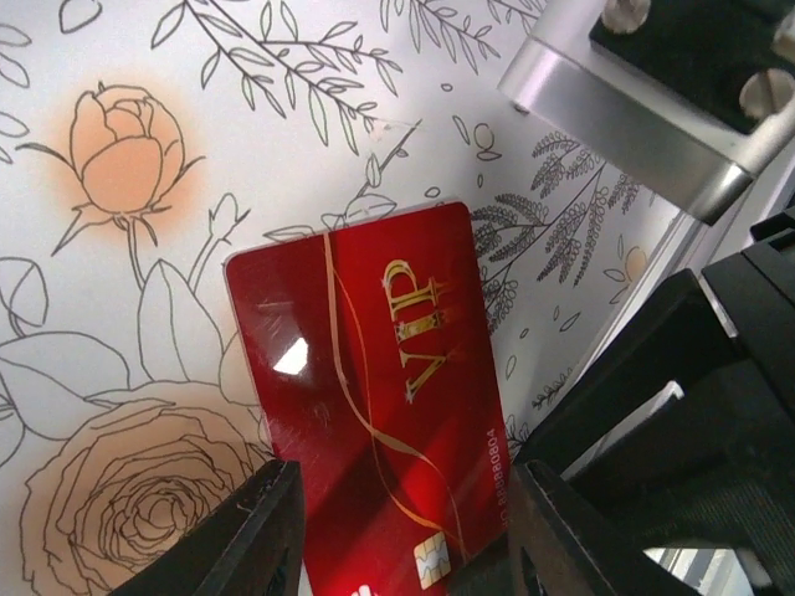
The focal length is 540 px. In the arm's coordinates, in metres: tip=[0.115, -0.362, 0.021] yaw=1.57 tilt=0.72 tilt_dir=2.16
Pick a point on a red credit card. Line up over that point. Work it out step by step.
Red credit card: at (358, 298)
Going straight down, the gripper lands at: (365, 466)
Offset right in the picture ≈ -0.001 m
Offset up in the picture ≈ 0.033 m
Picture right, in the arm's axes = (cos(yaw), sin(yaw)) = (cos(1.57), sin(1.57)) = (0.001, 1.000)
Picture up, in the arm's axes = (-sin(yaw), cos(yaw)) = (-1.000, 0.001)
Move = offset right × picture right + offset up × picture up = -0.001 × (0.001, 1.000) + 0.033 × (-1.000, 0.001) = (-0.033, -0.001) m
New position = tip + move = (0.115, -0.362) + (-0.033, -0.001) = (0.082, -0.363) m
Length of the move = √((-0.033)² + (-0.001)²) = 0.033 m
Lined up already (within 0.02 m)? 0.033 ≥ 0.02, so no
